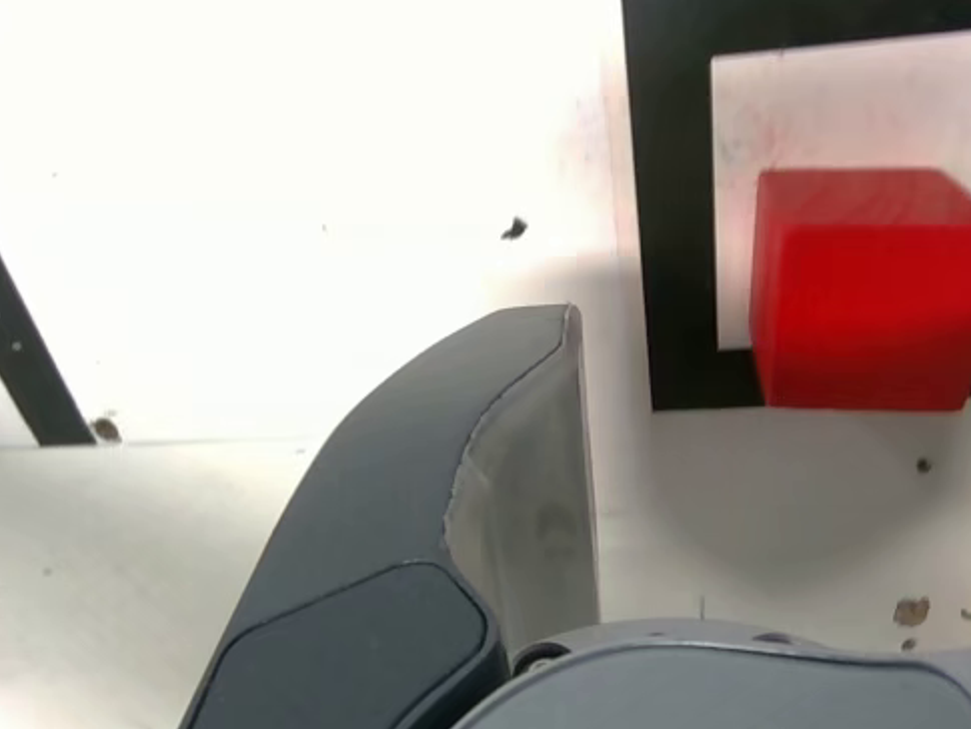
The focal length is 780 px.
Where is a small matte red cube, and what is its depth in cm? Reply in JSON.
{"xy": [877, 263], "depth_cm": 14.5}
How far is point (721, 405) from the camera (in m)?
0.210
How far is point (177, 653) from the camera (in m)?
0.285
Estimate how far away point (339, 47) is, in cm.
17.3
